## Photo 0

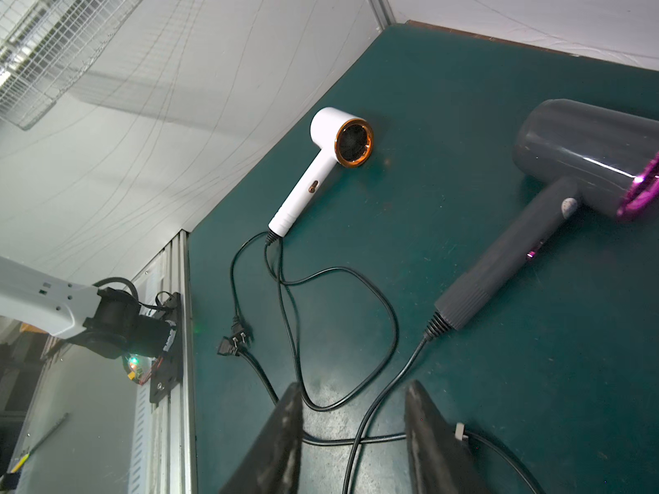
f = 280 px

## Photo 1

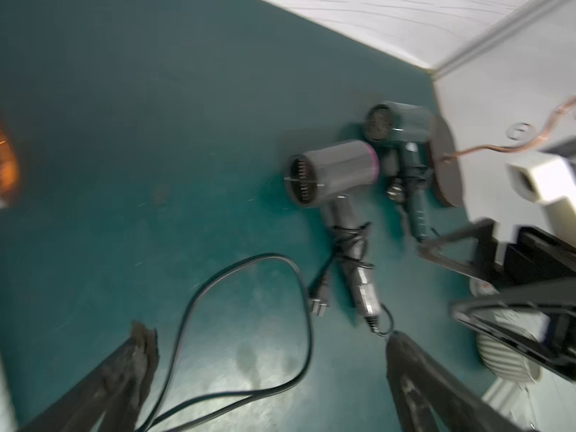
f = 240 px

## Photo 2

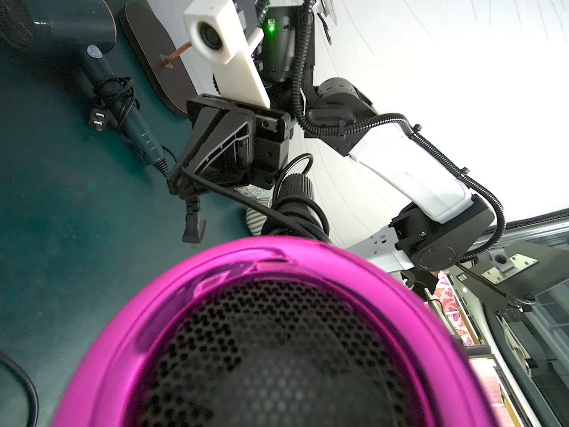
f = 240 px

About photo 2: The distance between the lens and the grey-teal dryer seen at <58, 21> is 25.6 cm.
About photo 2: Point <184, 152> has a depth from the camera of 16.8 cm.
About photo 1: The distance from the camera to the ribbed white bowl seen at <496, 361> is 51.8 cm.
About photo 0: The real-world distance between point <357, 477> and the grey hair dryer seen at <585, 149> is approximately 36.0 cm.
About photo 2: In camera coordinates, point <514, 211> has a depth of 68.9 cm.
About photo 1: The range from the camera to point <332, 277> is 36.4 cm.
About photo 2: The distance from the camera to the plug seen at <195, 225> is 19.4 cm.
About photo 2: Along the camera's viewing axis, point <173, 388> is 6.2 cm out.
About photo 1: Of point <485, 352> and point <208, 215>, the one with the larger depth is point <485, 352>.
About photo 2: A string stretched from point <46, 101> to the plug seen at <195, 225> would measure 27.4 cm.
